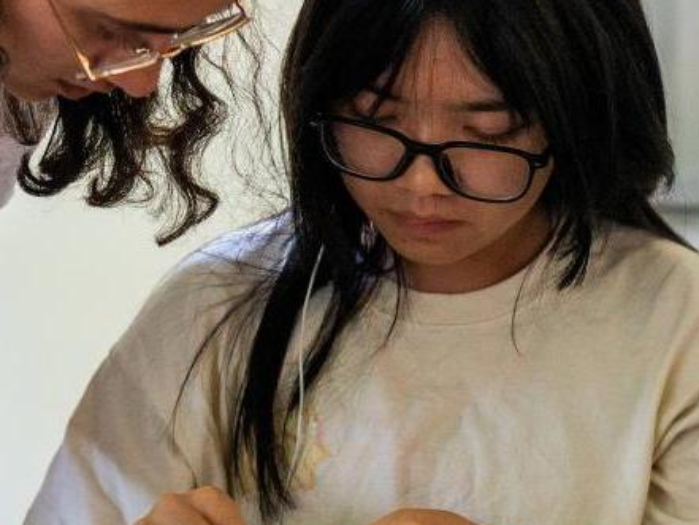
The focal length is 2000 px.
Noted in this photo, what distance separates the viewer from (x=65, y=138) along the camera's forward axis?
1.33 metres

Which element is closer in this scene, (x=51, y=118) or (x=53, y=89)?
(x=53, y=89)

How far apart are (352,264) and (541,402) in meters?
0.17

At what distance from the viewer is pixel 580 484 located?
1422 mm

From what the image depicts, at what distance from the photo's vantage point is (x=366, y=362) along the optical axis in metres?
1.49

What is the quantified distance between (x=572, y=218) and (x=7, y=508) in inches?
48.4

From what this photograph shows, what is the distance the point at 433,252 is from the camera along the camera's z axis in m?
1.40

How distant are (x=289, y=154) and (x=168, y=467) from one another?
24cm

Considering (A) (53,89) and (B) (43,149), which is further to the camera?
(B) (43,149)

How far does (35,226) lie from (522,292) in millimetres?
1057

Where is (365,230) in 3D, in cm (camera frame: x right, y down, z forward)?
(1, -2, 149)

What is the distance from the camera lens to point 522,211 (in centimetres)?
139

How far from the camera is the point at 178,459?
1.44 metres

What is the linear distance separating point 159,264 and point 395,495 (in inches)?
39.8

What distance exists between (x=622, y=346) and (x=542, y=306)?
2.6 inches

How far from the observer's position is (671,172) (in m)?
1.46

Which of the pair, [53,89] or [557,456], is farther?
[557,456]

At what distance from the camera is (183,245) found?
2.32 m

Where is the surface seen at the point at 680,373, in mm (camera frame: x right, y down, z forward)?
(229, 77, 1435)

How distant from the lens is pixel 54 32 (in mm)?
1062

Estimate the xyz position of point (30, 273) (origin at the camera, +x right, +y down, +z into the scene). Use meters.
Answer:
(-0.39, 0.01, 2.43)
